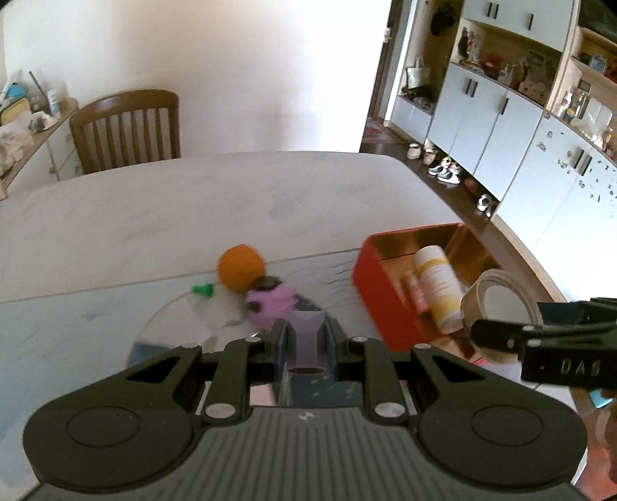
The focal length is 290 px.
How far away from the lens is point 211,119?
1.033 meters

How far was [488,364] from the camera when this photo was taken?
0.284 meters

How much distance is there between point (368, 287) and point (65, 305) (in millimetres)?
380

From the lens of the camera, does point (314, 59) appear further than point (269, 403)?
Yes

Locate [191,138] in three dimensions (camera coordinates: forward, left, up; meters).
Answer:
(1.058, 0.473, 0.488)

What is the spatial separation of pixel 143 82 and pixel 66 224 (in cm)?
78.2

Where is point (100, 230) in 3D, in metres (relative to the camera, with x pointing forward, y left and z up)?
(0.360, 0.313, 0.041)

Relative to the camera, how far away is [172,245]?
361 mm

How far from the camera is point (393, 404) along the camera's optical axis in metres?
0.060

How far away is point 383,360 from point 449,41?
308.2 cm

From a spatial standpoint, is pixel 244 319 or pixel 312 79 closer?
pixel 244 319

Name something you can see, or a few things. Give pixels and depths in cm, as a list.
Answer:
- small purple block (307, 339): 12.9 cm
- roll (498, 305): 17.8 cm
- wooden chair (127, 131): 88.7 cm

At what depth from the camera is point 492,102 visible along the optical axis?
5.117 ft

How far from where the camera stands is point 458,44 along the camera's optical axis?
65.87 inches

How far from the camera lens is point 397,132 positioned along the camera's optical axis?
2721mm

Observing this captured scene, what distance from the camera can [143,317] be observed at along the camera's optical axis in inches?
11.11

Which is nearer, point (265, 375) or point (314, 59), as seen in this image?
point (265, 375)

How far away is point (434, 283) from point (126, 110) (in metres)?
1.105
